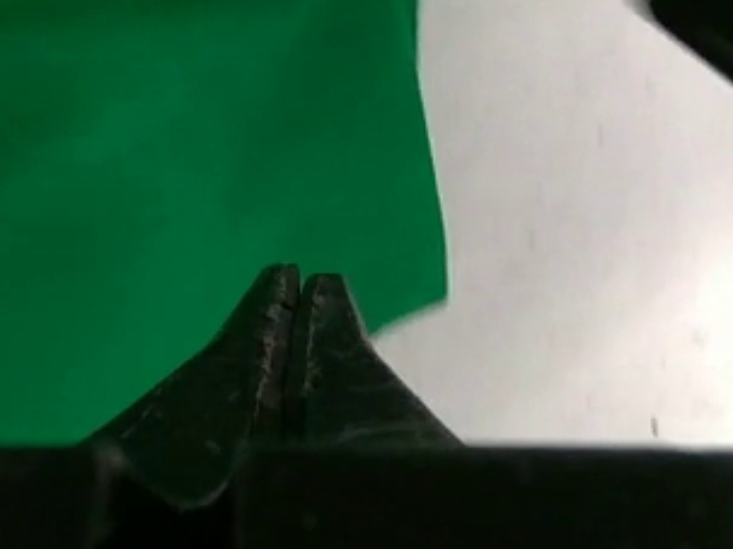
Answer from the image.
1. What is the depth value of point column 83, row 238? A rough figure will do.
22 cm.
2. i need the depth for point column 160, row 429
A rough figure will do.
9 cm.
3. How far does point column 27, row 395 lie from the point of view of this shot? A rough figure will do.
22 cm.
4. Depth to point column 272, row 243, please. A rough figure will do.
26 cm.
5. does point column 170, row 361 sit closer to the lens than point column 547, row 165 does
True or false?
True.
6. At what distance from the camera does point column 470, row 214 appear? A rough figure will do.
32 cm.
